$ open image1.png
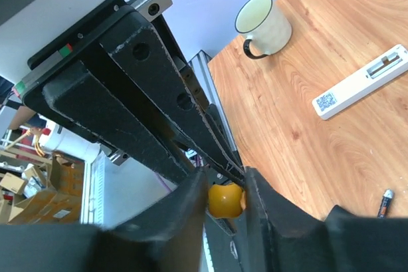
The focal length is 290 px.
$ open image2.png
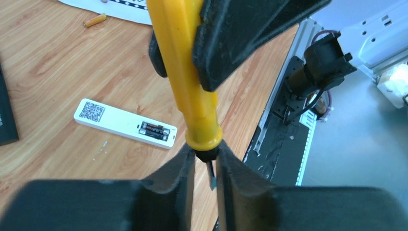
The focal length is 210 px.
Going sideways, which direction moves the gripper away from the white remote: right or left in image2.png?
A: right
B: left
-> A
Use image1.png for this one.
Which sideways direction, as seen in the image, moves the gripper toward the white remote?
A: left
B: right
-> B
